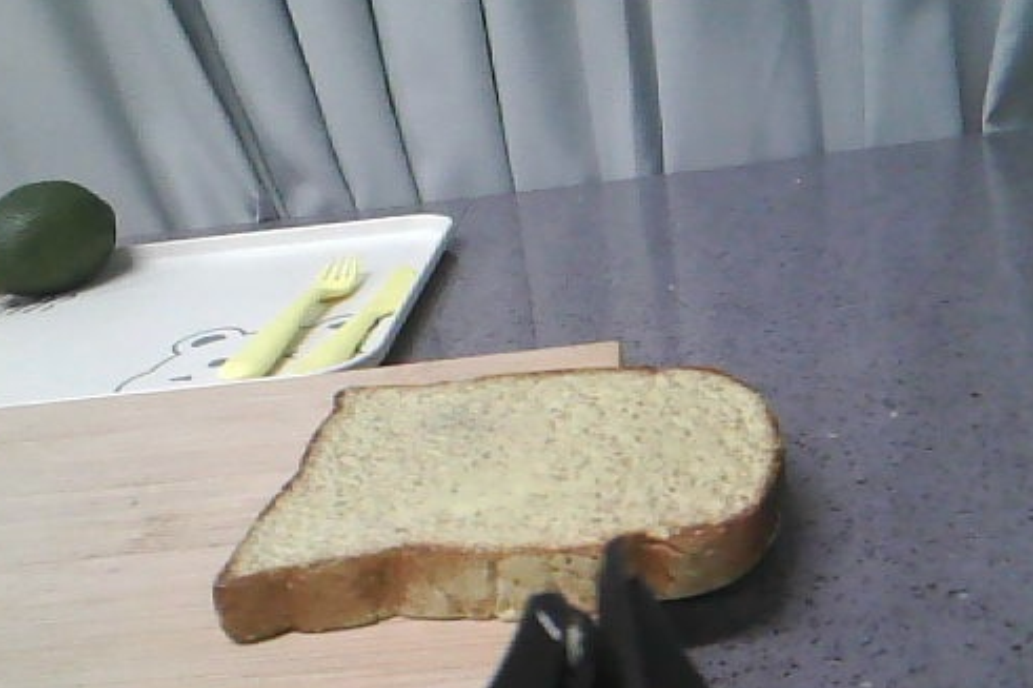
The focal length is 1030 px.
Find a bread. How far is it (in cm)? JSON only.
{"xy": [440, 501], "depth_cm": 27.4}
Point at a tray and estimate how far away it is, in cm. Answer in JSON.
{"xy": [173, 304], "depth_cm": 59.7}
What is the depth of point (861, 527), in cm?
29.9
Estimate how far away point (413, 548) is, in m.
0.25
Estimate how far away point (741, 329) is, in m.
0.46
